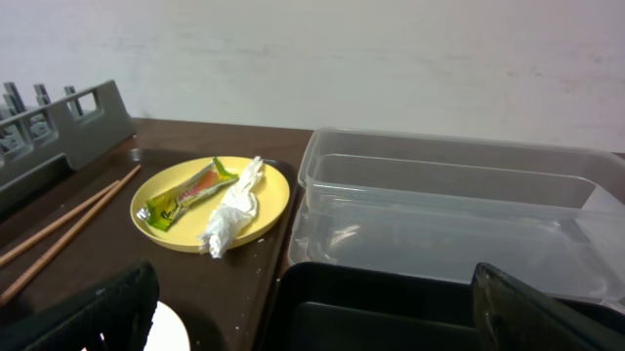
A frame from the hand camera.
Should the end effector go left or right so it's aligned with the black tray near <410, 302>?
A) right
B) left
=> A
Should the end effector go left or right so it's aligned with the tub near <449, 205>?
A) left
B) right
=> B
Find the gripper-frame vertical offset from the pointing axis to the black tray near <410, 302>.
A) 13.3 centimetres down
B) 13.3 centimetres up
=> A
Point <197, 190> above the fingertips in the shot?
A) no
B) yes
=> B
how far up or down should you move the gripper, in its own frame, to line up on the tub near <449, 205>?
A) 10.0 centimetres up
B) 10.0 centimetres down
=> B
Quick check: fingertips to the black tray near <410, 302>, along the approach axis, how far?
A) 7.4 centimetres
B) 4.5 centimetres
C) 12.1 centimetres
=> C
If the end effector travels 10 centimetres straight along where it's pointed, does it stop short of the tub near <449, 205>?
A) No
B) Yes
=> B
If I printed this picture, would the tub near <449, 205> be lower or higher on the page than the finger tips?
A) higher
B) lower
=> A
